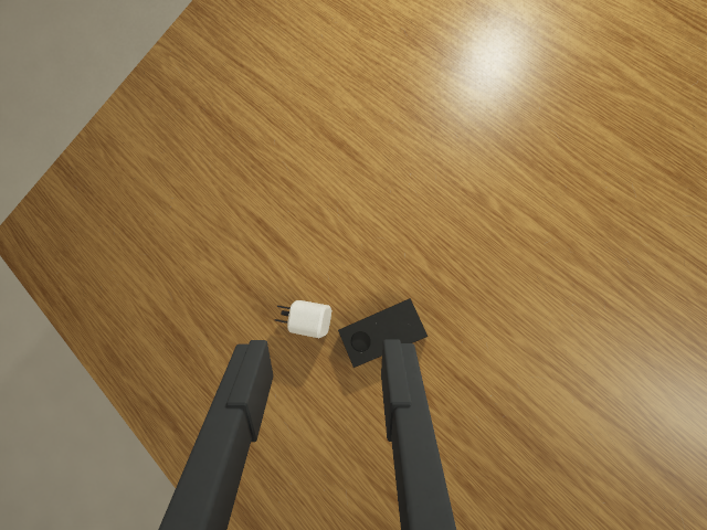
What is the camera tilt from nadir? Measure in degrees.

12°

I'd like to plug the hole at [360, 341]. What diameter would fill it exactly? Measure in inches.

0.7 inches

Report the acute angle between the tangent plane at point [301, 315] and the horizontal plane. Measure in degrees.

3°

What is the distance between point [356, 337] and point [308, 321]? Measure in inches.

1.8 inches

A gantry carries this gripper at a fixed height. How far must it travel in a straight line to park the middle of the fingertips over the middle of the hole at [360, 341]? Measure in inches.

0.7 inches

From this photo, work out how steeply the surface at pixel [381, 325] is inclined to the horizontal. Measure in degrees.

0°

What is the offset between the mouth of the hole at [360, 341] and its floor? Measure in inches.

0.2 inches

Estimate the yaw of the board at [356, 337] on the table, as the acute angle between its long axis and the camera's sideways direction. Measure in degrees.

24°

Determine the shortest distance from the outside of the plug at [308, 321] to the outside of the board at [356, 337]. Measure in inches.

0.5 inches

